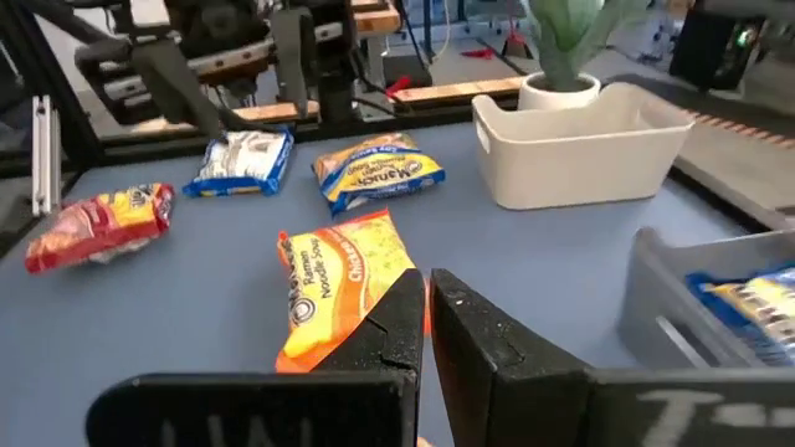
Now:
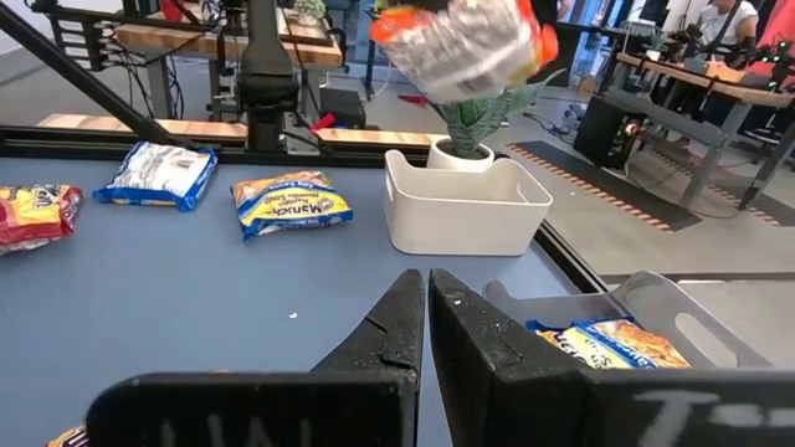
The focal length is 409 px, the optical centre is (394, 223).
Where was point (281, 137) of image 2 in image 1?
[354, 104]
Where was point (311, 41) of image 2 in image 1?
[366, 8]
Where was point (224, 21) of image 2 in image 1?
[279, 5]
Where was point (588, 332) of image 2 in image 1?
[785, 281]
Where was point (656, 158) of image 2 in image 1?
[784, 67]
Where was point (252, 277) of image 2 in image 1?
hidden
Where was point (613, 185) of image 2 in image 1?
[725, 109]
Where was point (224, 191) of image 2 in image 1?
[305, 169]
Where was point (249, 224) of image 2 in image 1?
[335, 199]
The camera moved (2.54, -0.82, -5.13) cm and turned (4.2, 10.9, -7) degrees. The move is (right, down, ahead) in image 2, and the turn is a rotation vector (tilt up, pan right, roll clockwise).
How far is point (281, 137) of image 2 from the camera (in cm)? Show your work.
In image 1: (354, 104)
Lens distortion: small
Without the rotation = (354, 104) rotated by (-4.2, -10.9, 7) degrees = (288, 124)
Parallax in y = 124 - 137 = -13 px
Pixels from centre = 124 - 223 = -99 px
Depth = (focal length * move down - pixels from centre * move ahead) / parallax = (409 * (-0.82) - (-99) * (-5.13)) / (-13) = (-335.38 - 507.87) / (-13) = -843.25 / (-13) = 64.9 cm
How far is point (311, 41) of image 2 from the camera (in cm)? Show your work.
In image 1: (366, 8)
Lens distortion: small
Without the rotation = (366, 8) rotated by (-4.2, -10.9, 7) degrees = (313, 34)
Parallax in y = 34 - 41 = -7 px, too small to triangulate
Depth by eye ≈ 164.7 cm
